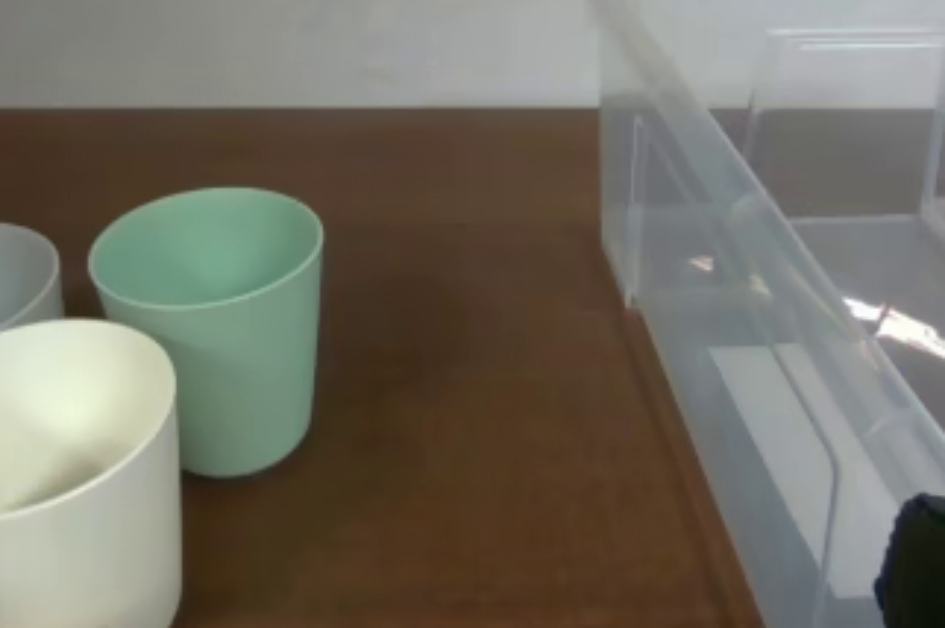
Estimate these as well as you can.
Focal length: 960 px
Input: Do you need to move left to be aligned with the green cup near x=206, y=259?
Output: yes
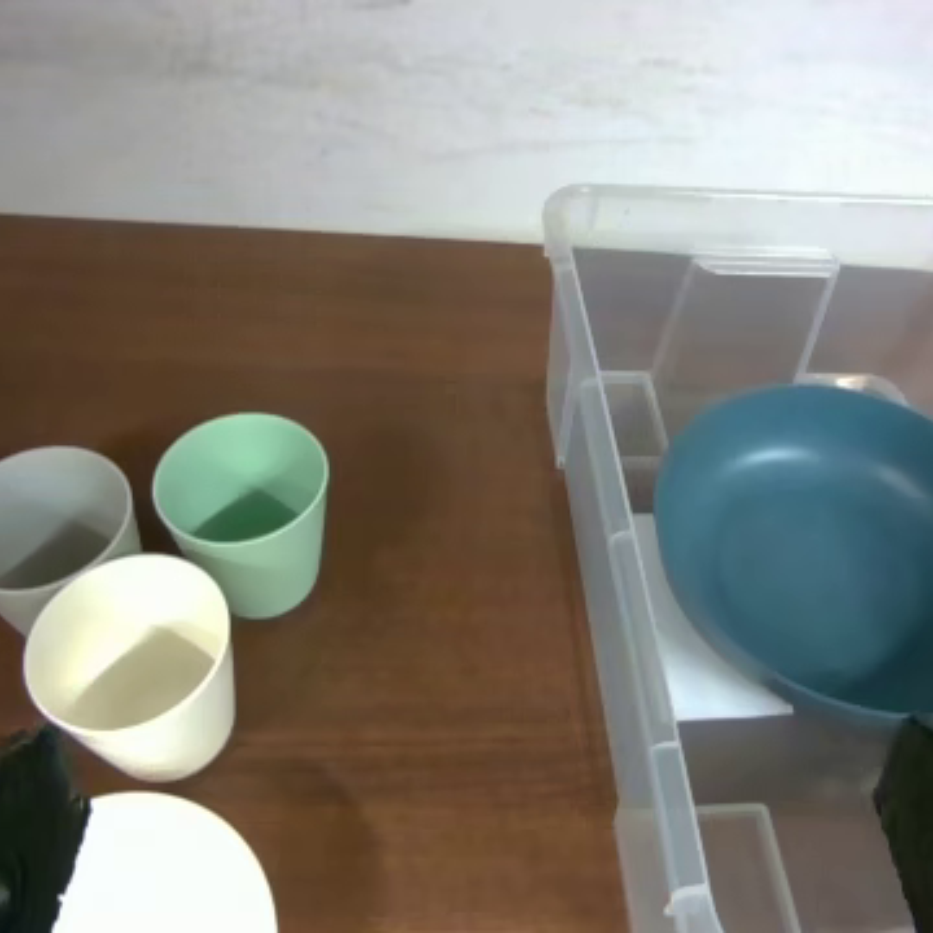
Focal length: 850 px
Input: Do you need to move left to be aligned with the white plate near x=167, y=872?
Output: yes
